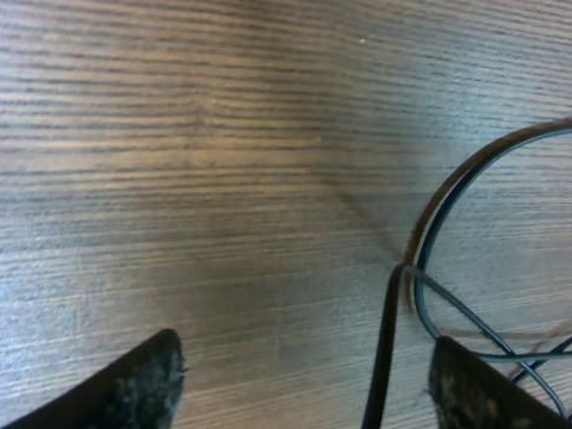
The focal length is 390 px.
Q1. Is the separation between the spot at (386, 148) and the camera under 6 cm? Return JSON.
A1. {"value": false}

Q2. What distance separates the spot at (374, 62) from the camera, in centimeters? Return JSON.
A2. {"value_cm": 12.3}

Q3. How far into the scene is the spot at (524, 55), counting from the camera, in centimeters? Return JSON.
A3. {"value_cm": 13.8}

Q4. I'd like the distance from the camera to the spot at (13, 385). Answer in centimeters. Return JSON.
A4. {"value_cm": 12.8}

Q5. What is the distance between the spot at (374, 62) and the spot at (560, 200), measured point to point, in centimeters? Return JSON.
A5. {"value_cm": 12.2}

